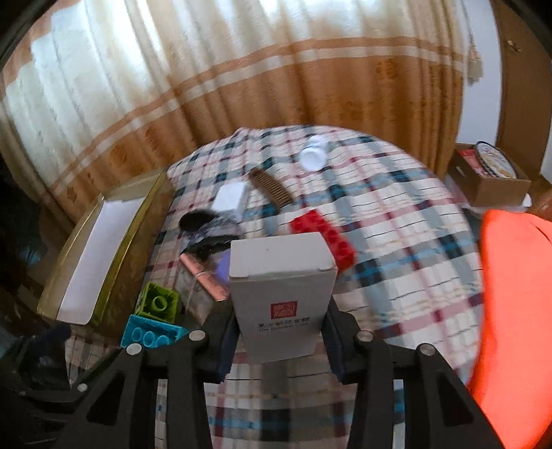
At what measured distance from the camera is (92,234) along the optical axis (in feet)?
1.03

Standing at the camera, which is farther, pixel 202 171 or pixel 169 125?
pixel 169 125

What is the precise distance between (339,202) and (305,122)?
1.501 ft

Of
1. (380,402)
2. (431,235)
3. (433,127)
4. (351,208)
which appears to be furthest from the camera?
(433,127)

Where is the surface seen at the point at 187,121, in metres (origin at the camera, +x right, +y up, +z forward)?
(-0.267, 0.317, 0.570)

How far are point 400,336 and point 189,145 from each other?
68.8cm

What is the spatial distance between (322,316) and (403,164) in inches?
9.13

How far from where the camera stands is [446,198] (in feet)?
0.58

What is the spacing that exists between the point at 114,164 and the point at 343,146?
2.488 feet

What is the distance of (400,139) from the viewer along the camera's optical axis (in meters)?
0.64

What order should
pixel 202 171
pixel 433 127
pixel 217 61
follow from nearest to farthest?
pixel 202 171, pixel 217 61, pixel 433 127

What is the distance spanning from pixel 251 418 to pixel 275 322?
0.09 meters

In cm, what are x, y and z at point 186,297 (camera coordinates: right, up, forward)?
(-7.8, -6.2, 17.0)

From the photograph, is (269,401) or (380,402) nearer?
(380,402)

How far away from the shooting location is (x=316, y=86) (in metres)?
0.50

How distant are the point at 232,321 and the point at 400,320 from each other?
4.43 inches

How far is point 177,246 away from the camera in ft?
0.83

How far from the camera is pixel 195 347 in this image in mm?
65

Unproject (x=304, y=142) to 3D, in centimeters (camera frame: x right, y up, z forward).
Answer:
(4.7, 13.5, 34.2)

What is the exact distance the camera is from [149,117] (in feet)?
1.81

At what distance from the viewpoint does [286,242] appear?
9.2 centimetres

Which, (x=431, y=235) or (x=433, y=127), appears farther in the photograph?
(x=433, y=127)

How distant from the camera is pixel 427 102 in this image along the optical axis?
1.556 feet
